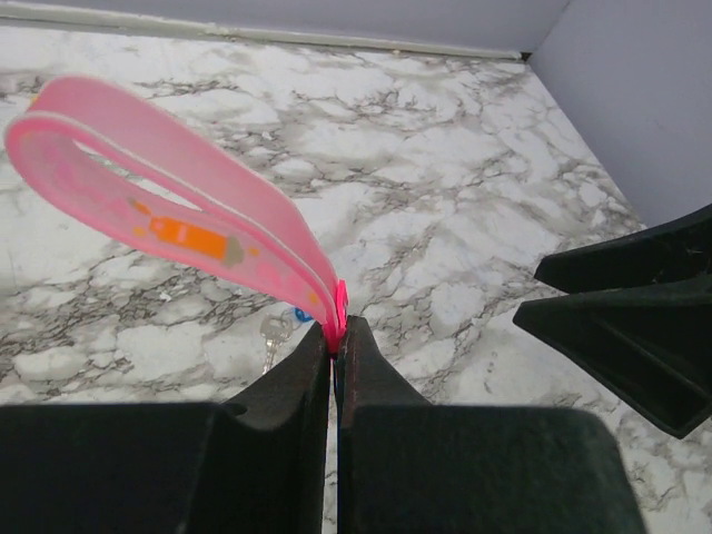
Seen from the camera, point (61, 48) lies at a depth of 16.2 in.
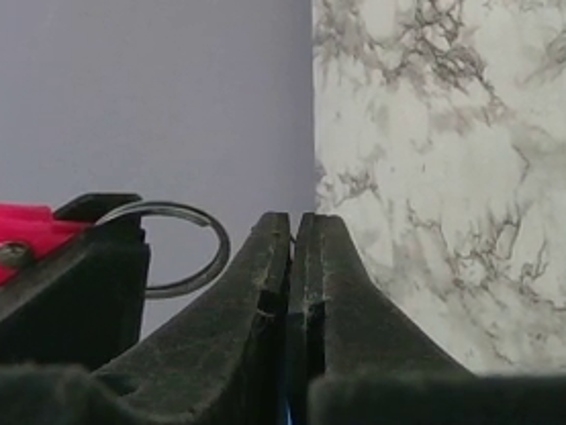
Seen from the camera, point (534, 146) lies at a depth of 13.5 in.
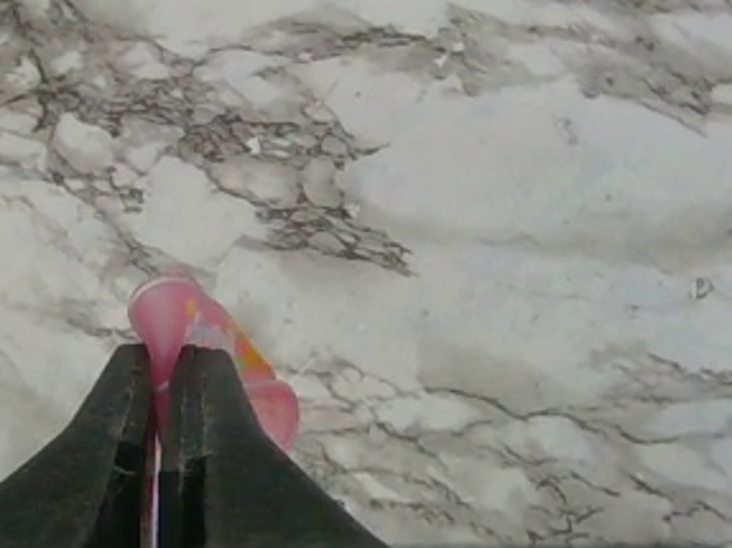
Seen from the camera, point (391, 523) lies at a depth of 14.3 in.
